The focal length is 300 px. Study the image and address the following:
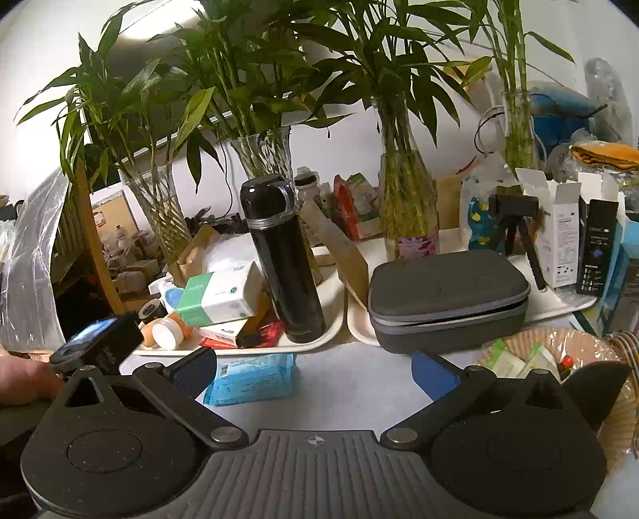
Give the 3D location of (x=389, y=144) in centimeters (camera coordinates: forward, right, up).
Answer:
(44.3, 11.9, 21.7)

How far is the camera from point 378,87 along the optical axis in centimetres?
37.6

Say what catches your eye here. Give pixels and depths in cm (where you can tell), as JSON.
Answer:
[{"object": "tray", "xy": [331, 323], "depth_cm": 44.6}, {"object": "black flask", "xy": [286, 260], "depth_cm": 37.1}, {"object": "blue pack", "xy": [251, 379], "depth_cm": 38.1}, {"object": "woven basket", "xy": [578, 343]}, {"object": "grey zip case", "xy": [447, 300], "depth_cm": 32.2}]

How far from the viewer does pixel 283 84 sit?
0.422 metres

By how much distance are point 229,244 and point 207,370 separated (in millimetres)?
510

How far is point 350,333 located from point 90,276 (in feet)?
2.423

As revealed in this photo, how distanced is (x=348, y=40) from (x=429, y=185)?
0.293m

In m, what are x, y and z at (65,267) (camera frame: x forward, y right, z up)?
(0.565, -0.640, 0.026)

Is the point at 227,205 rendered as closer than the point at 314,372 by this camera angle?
No

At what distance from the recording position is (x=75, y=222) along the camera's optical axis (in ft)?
1.975

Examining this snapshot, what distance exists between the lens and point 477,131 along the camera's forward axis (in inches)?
30.20

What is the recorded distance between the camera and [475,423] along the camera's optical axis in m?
0.055

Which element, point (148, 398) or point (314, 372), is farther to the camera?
point (314, 372)

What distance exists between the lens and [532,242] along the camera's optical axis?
15.02 inches

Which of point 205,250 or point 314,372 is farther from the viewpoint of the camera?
point 205,250

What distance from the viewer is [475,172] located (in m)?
0.481

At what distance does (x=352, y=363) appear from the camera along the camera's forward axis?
0.380 m

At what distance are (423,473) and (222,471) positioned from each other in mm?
37
